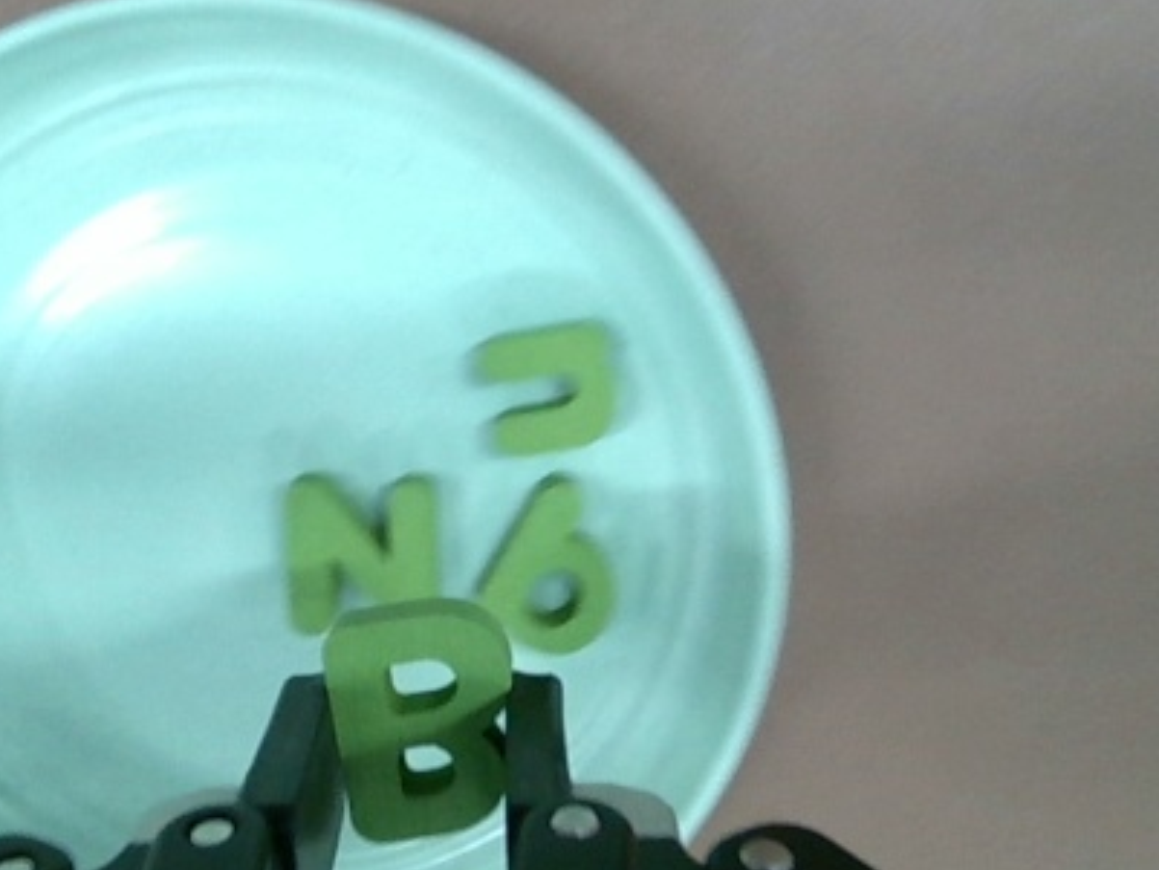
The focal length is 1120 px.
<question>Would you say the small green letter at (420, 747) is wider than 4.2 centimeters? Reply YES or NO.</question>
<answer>NO.</answer>
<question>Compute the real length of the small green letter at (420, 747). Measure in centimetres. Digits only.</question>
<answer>3.1</answer>
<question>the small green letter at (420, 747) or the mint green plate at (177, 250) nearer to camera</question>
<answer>small green letter</answer>
